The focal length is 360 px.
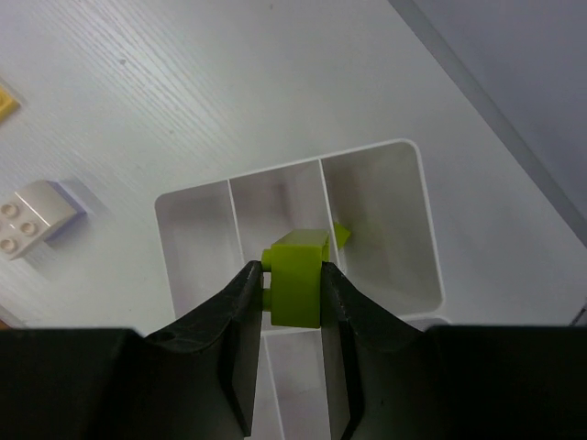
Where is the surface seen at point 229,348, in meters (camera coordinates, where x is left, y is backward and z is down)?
(0.012, -0.074, 0.027)

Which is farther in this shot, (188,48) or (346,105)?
(346,105)

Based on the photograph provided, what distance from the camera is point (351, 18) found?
0.321m

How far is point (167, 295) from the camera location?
0.952 feet

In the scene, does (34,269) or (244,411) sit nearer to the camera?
(244,411)

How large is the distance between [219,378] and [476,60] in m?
0.385

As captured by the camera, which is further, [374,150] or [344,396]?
[374,150]

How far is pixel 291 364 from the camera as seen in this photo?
309 mm

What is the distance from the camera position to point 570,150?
1.131 ft

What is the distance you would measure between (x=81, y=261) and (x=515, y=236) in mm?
400

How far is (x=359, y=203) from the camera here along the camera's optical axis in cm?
26.4

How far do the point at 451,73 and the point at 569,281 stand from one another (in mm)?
252

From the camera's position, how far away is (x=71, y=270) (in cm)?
27.5

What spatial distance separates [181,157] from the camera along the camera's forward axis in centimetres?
29.1

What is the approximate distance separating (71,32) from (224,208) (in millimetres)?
177

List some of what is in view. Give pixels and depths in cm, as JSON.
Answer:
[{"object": "lime brick", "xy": [298, 258], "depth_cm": 13.4}, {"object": "tray", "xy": [376, 230], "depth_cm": 24.7}]

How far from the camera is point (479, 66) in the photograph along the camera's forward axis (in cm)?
34.7

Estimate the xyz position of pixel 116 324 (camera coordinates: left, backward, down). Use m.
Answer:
(0.137, -0.282, 0.084)
